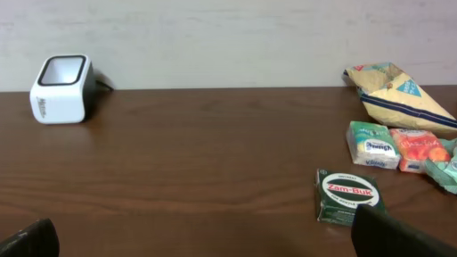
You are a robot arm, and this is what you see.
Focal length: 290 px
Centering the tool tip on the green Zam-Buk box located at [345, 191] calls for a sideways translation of 158 mm right.
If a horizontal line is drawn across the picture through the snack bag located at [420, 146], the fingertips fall below it.
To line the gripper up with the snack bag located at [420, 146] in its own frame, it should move 289 mm right and 100 mm down.
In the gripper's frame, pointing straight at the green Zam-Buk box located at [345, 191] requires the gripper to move down.
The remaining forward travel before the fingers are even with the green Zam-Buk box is 184 mm.
